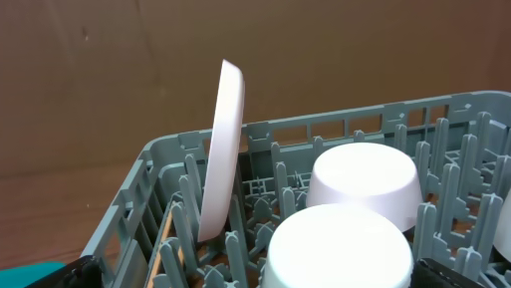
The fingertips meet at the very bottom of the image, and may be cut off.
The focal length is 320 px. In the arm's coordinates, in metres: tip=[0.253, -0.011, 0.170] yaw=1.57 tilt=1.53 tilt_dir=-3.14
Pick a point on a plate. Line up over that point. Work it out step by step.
Plate: at (221, 148)
Where the gripper would land: below the image
Gap right in the image ≈ -0.031 m
Gap up in the image ≈ 0.159 m
Image right, in the arm's axes = (cos(yaw), sin(yaw)) = (cos(1.57), sin(1.57)) = (0.001, 1.000)
Image up, in the arm's axes = (-sin(yaw), cos(yaw)) = (-1.000, 0.001)
Move = gap right × image right + gap up × image up = -0.031 × (0.001, 1.000) + 0.159 × (-1.000, 0.001) = (-0.159, -0.031) m
Goal = tip + move = (0.253, -0.011) + (-0.159, -0.031) = (0.094, -0.042) m
Length of the move = √((-0.159)² + (-0.031)²) = 0.162 m
Lined up before moving (within 0.02 m)? 0.162 ≥ 0.02, so no
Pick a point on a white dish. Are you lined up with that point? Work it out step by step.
White dish: at (339, 262)
Where the gripper would land: below the image
Gap right in the image ≈ 0.044 m
Gap up in the image ≈ 0.090 m
Image right, in the arm's axes = (cos(yaw), sin(yaw)) = (cos(1.57), sin(1.57)) = (0.001, 1.000)
Image up, in the arm's axes = (-sin(yaw), cos(yaw)) = (-1.000, 0.001)
Move = gap right × image right + gap up × image up = 0.044 × (0.001, 1.000) + 0.090 × (-1.000, 0.001) = (-0.090, 0.044) m
Goal = tip + move = (0.253, -0.011) + (-0.090, 0.044) = (0.163, 0.033) m
Length of the move = √((-0.090)² + 0.044²) = 0.100 m
Lined up (within 0.02 m)? 0.100 ≥ 0.02, so no
